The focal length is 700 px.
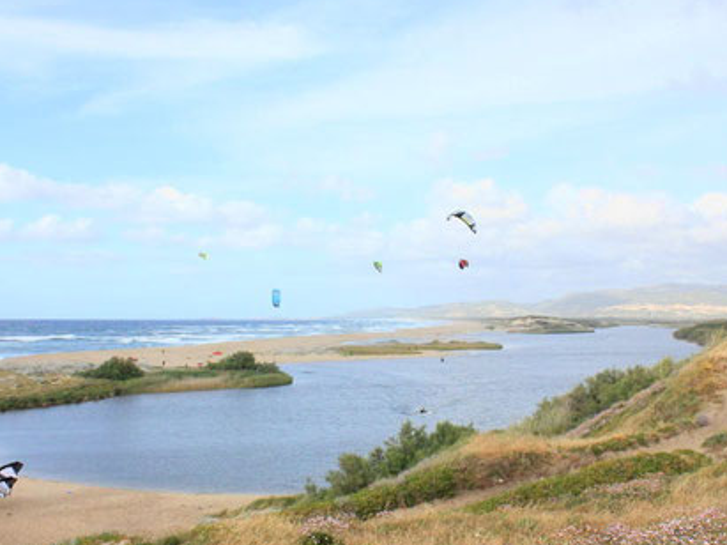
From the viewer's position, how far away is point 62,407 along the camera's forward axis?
51270 millimetres

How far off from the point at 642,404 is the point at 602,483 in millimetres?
11676

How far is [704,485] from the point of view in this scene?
1269 cm

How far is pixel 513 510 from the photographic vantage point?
13324 mm

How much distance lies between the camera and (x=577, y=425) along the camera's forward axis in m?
28.4

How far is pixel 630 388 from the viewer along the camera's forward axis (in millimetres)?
30393

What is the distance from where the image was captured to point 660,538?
6976 mm

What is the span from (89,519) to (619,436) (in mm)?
16624

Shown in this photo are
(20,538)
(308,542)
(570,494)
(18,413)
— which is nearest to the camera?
(308,542)

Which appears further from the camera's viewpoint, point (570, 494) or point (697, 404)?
point (697, 404)

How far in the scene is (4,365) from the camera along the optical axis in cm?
7391

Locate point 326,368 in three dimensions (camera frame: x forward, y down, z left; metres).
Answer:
(75.53, 10.51, 3.95)

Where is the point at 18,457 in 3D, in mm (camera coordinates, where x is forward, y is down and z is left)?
(34825, 9095, 16838)

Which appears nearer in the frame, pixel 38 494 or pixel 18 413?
pixel 38 494

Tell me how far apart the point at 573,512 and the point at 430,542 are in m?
3.89

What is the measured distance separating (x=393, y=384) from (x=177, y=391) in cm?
1785

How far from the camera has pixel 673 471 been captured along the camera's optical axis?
1602 centimetres

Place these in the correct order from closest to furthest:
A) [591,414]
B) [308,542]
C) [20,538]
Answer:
[308,542], [20,538], [591,414]

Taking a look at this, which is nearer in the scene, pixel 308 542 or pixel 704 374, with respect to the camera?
pixel 308 542

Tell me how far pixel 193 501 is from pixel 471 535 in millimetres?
16348

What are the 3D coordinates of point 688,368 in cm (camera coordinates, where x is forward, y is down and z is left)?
(2643, 377, -1272)

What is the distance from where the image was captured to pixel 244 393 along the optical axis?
5570 centimetres

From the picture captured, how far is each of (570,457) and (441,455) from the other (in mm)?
3920
